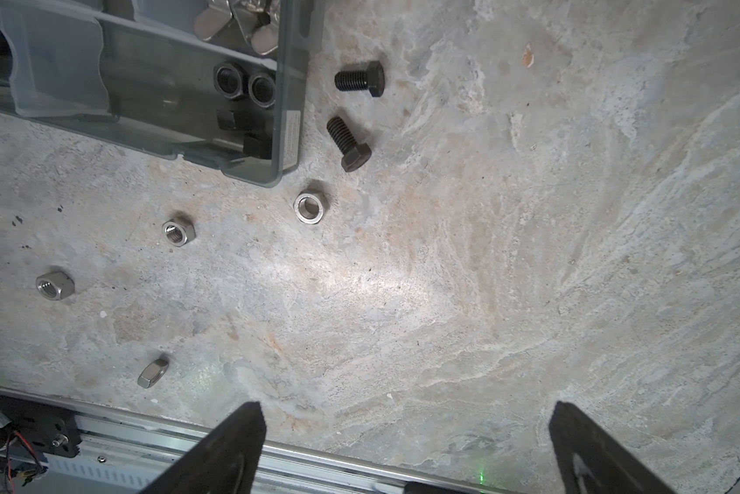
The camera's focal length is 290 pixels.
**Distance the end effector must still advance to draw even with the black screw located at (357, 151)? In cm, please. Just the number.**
15.2

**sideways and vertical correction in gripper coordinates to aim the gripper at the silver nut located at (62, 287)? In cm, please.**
32.8 to the left, then 6.7 down

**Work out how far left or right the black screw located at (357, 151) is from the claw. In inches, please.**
1.2 to the left

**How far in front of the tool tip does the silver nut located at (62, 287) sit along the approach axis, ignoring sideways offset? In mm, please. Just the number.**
182

